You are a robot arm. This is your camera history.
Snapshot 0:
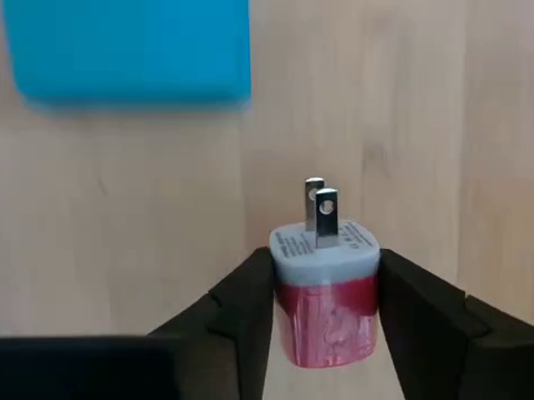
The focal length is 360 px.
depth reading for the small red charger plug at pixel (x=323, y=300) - 3.7 in
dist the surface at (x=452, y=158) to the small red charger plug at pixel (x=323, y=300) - 3.9 in
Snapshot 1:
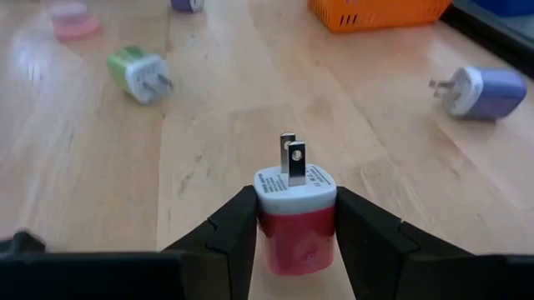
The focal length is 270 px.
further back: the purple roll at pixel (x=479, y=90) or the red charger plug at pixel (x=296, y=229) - the purple roll
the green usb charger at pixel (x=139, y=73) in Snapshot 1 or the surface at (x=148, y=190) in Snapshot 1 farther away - the green usb charger at pixel (x=139, y=73) in Snapshot 1
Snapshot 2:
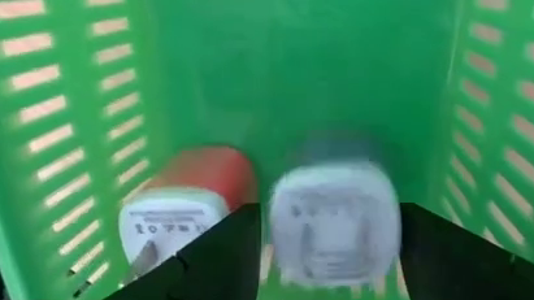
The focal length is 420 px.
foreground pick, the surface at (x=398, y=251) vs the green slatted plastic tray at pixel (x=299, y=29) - the surface at (x=398, y=251)
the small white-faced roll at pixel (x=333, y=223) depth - 4.1 in
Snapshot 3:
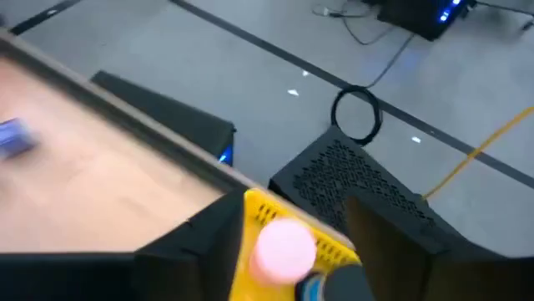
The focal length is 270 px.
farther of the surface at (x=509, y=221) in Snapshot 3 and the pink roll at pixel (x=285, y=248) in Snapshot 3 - the surface at (x=509, y=221) in Snapshot 3
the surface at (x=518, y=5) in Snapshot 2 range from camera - 3.6 in
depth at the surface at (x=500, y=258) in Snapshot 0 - 6.5 in
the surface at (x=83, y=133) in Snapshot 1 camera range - 7.1 in
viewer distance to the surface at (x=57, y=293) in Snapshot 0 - 4.8 in
